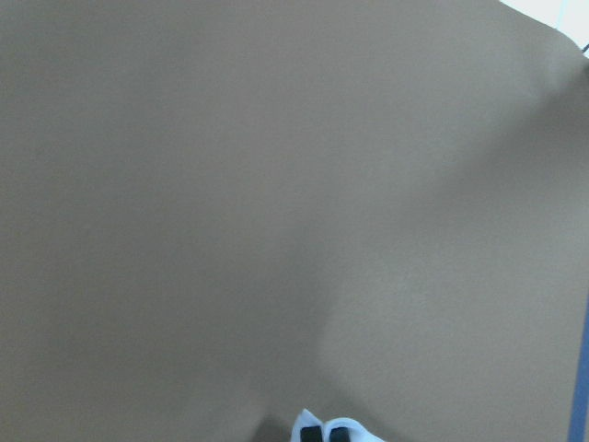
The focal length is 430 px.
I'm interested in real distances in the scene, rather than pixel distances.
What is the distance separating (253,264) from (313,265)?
2.9 centimetres

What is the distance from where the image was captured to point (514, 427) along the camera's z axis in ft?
0.69

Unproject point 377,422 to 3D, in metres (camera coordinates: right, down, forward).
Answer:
(0.037, 0.089, 0.191)

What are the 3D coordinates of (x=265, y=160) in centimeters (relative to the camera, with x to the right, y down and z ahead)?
(-1.5, -3.1, 21.4)

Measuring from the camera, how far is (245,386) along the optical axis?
7.09 inches

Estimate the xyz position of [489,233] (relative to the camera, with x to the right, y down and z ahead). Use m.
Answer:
(0.109, 0.006, 0.240)

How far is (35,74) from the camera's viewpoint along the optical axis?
0.19 meters

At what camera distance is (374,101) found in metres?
0.24

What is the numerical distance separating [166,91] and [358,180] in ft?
0.35

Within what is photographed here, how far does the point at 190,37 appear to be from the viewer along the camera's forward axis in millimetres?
222

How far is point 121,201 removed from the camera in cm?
18.8

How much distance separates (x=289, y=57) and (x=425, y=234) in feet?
0.40

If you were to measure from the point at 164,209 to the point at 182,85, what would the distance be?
0.216ft

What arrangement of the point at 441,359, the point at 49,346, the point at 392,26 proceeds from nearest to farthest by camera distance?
the point at 49,346 → the point at 441,359 → the point at 392,26

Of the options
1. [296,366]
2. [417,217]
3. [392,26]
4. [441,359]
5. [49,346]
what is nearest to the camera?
[49,346]

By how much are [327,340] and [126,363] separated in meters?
0.09

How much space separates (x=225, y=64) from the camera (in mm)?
223

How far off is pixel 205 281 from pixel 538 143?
22.5 cm

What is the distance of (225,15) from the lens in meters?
0.23

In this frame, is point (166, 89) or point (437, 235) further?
point (437, 235)

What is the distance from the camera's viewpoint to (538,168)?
0.869ft

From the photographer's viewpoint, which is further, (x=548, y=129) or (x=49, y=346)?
(x=548, y=129)

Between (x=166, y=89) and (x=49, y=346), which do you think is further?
(x=166, y=89)
